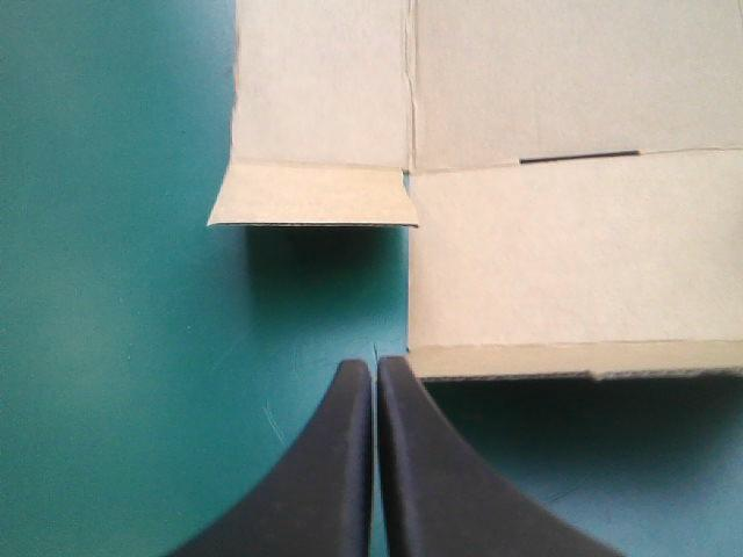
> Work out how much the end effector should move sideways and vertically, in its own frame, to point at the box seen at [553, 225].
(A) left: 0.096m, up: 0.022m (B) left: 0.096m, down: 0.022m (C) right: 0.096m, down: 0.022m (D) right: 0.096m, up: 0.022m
C
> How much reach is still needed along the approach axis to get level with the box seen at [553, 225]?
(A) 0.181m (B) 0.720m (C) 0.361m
A
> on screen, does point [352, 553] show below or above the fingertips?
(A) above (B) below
B
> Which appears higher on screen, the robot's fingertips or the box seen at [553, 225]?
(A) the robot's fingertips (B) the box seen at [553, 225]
B
